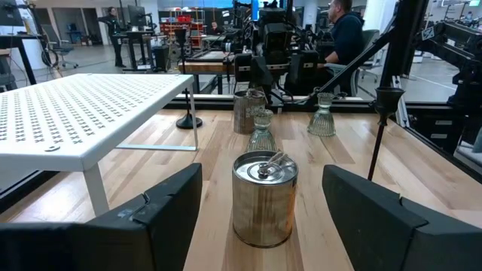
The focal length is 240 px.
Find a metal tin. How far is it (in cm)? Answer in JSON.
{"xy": [265, 187], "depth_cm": 25.6}
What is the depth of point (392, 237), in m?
0.065
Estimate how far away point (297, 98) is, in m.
0.741
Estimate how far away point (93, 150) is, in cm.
18.4
